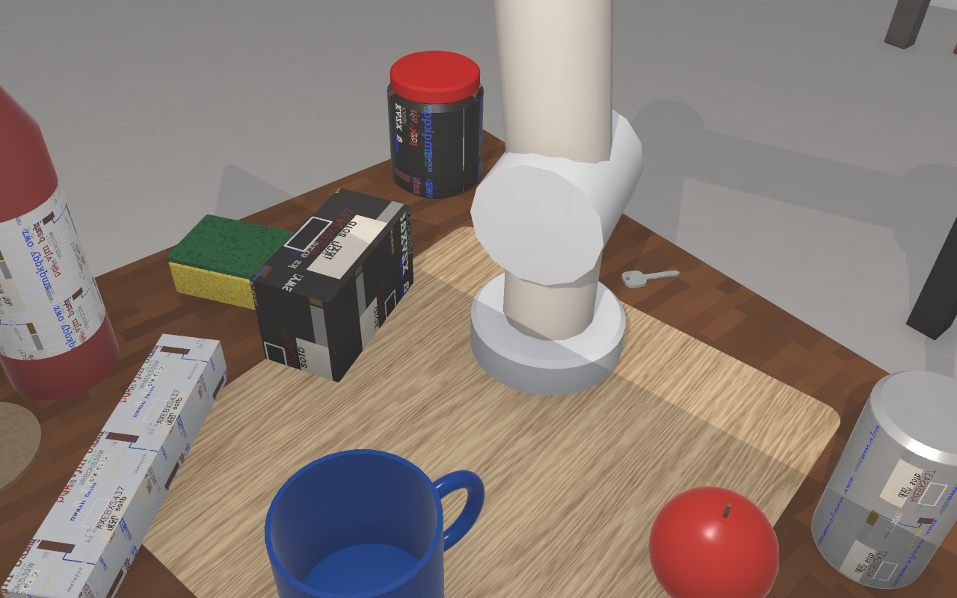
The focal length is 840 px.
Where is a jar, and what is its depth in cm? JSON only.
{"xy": [435, 123], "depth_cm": 73.5}
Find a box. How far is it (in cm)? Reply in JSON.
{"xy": [334, 283], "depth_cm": 57.1}
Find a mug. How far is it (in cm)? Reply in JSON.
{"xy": [365, 528], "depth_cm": 49.2}
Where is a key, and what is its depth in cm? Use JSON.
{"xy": [641, 279], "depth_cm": 70.3}
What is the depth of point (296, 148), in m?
2.208
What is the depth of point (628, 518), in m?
0.525
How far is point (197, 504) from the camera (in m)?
0.527
